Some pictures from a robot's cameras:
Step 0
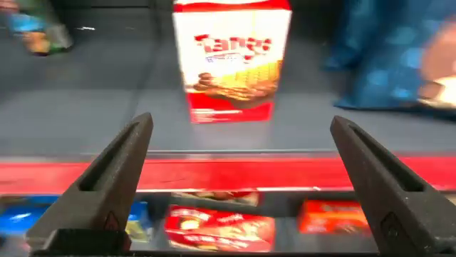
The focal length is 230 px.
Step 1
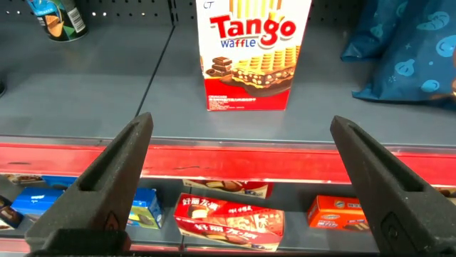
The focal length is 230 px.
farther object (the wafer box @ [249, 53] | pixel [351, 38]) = pixel [351, 38]
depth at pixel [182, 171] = 262 millimeters
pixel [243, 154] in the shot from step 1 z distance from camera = 248 millimeters
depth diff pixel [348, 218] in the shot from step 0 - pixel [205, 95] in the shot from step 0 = 269 millimeters
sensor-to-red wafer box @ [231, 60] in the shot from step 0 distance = 236 millimeters
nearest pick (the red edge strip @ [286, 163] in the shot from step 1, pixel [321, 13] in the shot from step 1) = the red edge strip @ [286, 163] in the shot from step 1
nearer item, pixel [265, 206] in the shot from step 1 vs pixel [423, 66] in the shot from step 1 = pixel [423, 66] in the shot from step 1
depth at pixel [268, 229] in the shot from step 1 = 482 millimeters
